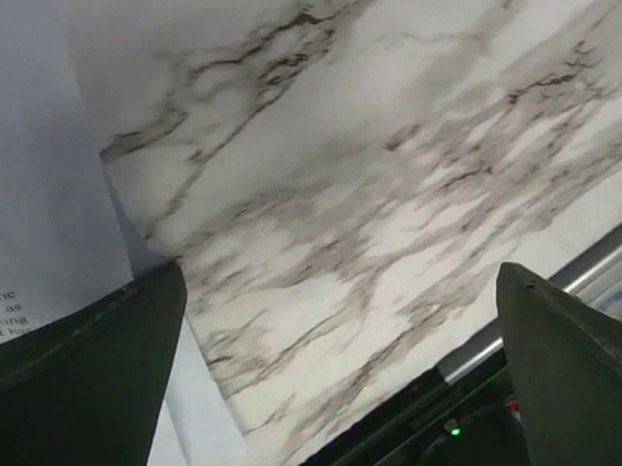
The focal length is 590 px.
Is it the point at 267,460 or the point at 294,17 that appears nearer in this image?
the point at 294,17

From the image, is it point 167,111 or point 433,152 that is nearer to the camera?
point 167,111

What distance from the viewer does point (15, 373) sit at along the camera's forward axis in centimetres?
8.6

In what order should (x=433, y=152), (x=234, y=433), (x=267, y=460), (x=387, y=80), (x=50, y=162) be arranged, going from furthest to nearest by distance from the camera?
(x=267, y=460)
(x=234, y=433)
(x=433, y=152)
(x=387, y=80)
(x=50, y=162)

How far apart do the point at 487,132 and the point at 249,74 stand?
8.5 cm

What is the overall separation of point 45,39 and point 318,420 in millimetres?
206

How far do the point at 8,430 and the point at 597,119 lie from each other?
0.644 ft

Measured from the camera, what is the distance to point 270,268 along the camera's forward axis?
174mm

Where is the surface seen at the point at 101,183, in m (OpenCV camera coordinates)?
(-0.044, -0.011, 0.127)

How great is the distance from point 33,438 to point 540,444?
0.088 m

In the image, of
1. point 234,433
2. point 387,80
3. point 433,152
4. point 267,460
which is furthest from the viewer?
point 267,460

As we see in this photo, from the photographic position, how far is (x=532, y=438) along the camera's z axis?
0.117 meters

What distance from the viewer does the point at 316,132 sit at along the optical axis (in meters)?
0.144

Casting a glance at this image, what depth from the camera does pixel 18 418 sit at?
82 mm

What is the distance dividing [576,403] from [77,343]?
80 millimetres

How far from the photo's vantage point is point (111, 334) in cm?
11.0

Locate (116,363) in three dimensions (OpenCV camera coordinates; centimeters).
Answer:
(-3.5, 2.4, 11.2)

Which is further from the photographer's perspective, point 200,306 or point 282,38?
point 200,306

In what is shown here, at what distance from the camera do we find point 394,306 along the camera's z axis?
226 millimetres

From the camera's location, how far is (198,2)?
0.108 meters

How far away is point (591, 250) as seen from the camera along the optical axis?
304mm

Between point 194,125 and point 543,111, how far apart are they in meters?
0.115

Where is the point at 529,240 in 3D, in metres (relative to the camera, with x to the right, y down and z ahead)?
(0.092, 0.003, 0.242)
